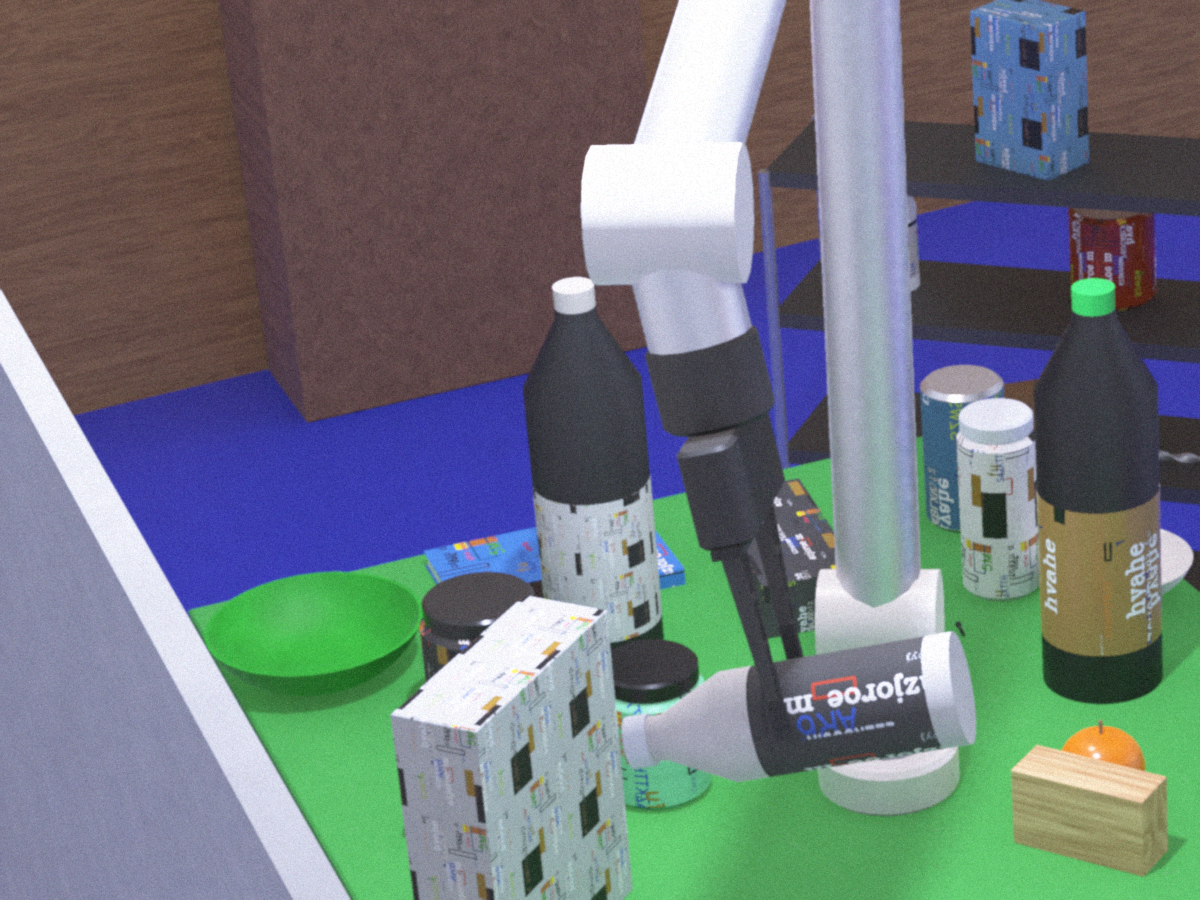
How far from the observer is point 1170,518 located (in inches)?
182.68

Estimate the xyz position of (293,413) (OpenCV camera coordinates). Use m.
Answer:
(-0.454, -0.054, 5.183)

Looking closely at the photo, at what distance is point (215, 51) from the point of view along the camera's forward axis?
5117 mm

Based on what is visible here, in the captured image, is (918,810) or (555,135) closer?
(918,810)

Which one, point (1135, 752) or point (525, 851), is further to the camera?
point (1135, 752)

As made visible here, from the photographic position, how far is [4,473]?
6.387ft

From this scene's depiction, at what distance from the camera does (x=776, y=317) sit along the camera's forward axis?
145.81 inches

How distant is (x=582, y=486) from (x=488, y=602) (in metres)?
0.109

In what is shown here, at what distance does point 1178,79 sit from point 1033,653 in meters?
3.317

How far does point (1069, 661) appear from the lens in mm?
2542

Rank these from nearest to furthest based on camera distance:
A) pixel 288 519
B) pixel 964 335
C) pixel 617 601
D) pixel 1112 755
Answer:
pixel 1112 755 → pixel 617 601 → pixel 964 335 → pixel 288 519

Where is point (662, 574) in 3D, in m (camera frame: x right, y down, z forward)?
(0.049, 0.098, 2.761)

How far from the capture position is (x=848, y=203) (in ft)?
7.527

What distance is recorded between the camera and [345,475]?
497.4 cm

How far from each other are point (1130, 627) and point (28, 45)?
2846 mm

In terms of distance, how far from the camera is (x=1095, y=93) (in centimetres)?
573.5

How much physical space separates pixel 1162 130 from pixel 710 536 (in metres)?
4.077

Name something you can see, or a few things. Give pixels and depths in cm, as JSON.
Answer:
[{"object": "bottle", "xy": [1098, 509], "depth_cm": 247.9}, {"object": "jar", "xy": [998, 499], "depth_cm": 265.7}]
